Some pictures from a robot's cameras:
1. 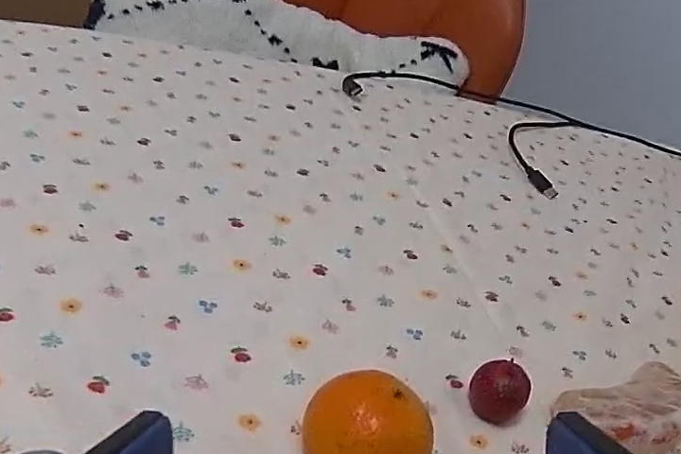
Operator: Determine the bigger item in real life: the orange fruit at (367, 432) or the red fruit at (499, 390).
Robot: orange fruit
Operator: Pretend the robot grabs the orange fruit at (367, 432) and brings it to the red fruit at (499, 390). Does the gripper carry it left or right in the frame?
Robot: right
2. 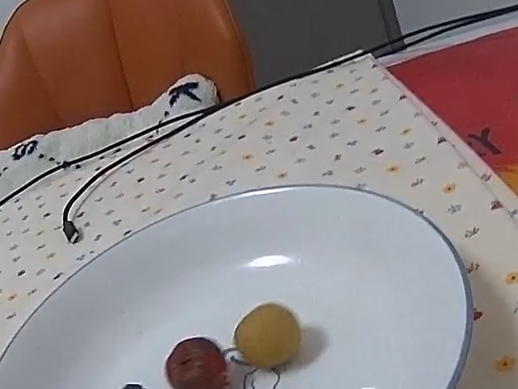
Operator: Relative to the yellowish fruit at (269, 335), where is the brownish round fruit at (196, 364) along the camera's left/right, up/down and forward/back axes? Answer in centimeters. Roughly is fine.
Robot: left 3, down 1, back 0
